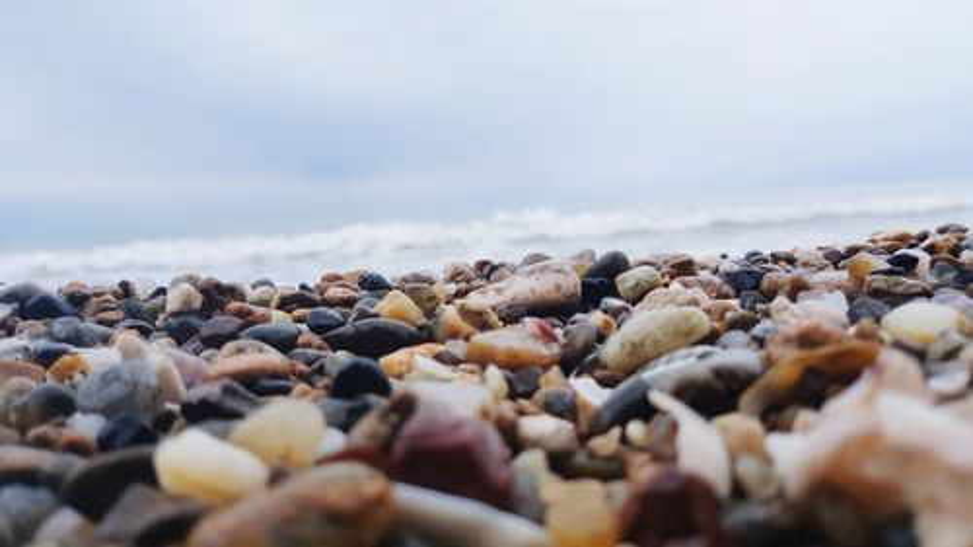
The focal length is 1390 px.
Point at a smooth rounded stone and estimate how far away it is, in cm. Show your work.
Pixel: (684, 382)
Edge pixels: (598, 409), (761, 363)
Size in pixels = √((761 − 598)² + (409 − 363)²) = 169 px
Actual size ≈ 4.0 cm
Depth = focal length × actual size / size in pixels = 1390 × 4.0 / 169 = 32.9 cm
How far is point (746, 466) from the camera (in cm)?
28.0
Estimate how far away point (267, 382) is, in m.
0.378
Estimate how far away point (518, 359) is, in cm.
40.3
